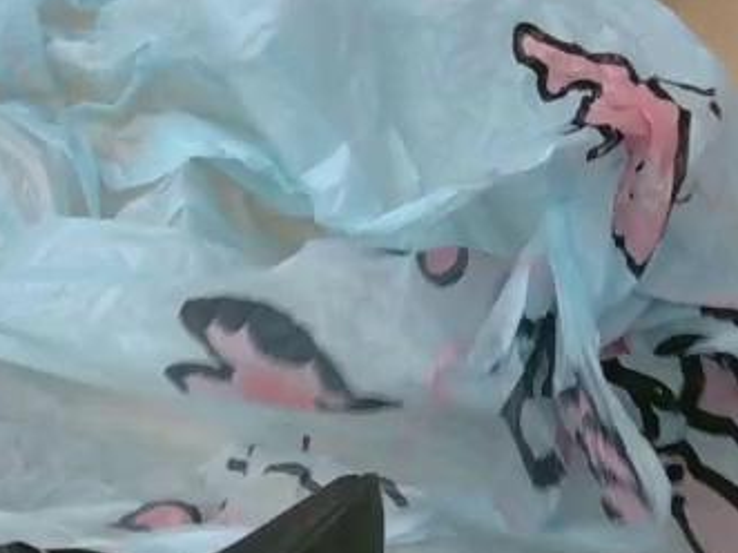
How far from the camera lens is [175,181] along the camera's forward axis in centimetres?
23.5

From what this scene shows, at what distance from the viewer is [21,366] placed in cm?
24.6

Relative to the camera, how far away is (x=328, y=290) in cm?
17.2

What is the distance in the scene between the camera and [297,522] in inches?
4.81

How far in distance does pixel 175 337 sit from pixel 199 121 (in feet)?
0.204

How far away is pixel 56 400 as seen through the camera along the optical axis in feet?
0.794

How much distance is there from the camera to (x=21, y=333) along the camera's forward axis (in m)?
0.237

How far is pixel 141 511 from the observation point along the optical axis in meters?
0.220

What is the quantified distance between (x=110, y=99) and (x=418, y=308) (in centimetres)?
11.7

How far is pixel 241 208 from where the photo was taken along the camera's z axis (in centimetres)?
22.9

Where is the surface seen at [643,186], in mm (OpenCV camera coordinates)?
(43, -14, 147)

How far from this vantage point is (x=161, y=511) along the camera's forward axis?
0.714 ft

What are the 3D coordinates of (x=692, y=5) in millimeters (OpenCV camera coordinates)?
(126, -107, 369)

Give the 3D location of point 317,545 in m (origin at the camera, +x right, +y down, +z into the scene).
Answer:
(-0.006, 0.031, 0.115)
